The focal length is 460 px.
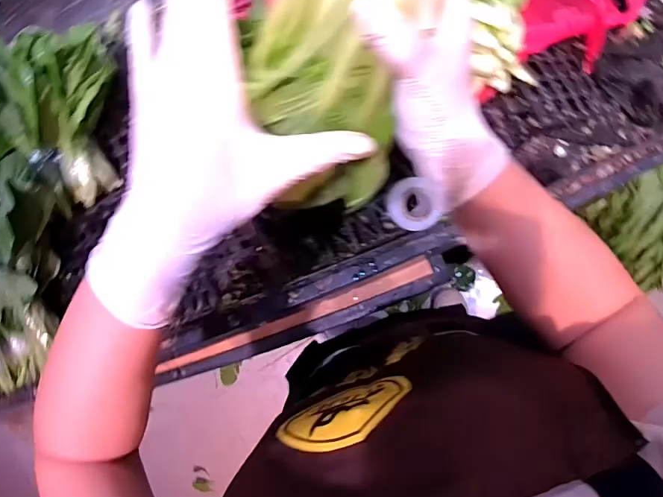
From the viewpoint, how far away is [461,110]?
243 millimetres

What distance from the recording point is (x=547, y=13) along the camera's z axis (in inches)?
20.70

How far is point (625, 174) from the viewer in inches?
21.28

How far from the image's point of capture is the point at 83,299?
23.6 cm

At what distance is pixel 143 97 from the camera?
0.768 ft

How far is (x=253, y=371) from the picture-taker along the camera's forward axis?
1357 millimetres

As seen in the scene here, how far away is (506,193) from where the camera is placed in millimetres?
261

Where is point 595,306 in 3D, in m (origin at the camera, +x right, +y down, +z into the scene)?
(0.176, 0.045, 0.274)

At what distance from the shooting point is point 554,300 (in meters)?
0.28

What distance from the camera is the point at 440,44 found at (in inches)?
8.57

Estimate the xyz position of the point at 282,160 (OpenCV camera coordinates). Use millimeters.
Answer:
(-25, -43, 225)

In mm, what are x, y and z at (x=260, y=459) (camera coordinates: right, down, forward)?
(-49, 129, 259)

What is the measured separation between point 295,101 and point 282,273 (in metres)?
0.37
